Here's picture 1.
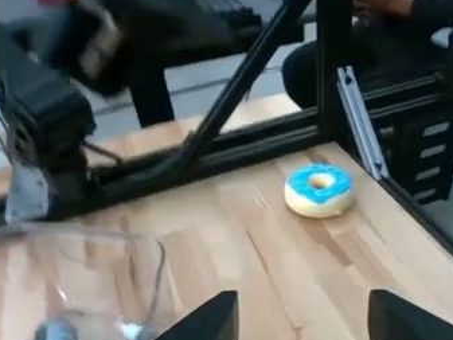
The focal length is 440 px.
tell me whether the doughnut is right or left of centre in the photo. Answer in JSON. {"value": "right"}
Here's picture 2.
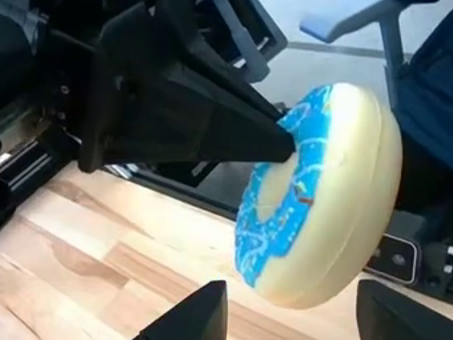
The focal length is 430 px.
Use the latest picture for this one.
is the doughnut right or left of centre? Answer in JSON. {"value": "right"}
